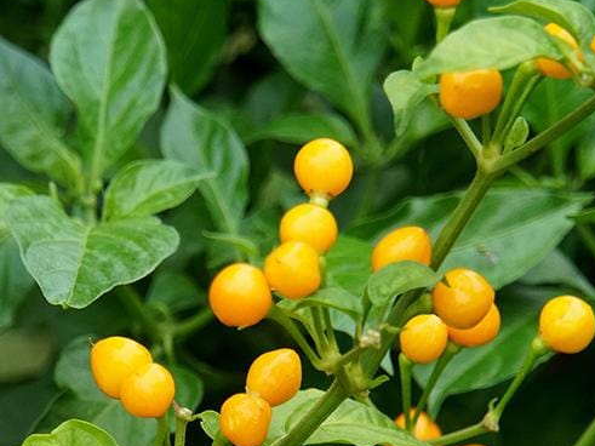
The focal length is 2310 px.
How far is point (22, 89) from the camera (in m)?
0.444
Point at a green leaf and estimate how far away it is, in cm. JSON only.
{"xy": [490, 228], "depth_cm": 42.0}
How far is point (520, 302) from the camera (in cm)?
43.6
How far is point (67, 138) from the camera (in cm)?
45.1
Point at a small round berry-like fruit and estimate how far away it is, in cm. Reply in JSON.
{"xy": [470, 92], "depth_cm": 32.4}
